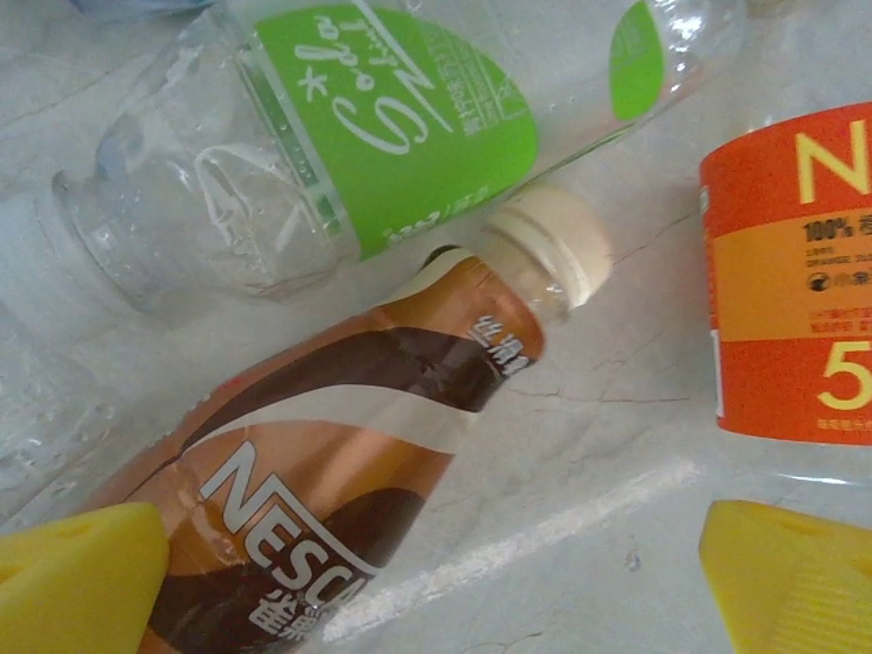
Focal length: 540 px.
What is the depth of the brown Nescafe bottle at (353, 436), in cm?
10.9
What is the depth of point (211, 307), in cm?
14.7
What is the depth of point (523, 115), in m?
0.103
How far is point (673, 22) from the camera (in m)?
0.109
